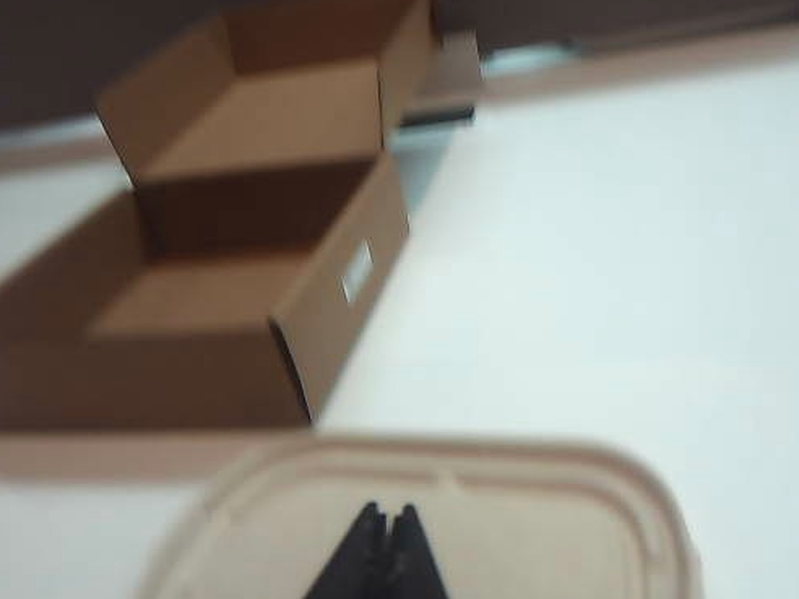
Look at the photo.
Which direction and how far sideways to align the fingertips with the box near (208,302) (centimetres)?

Left by 16.1 cm

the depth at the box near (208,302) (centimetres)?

48.0 cm

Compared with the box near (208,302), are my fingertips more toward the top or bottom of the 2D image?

Bottom

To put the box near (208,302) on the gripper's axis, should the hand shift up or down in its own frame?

Down

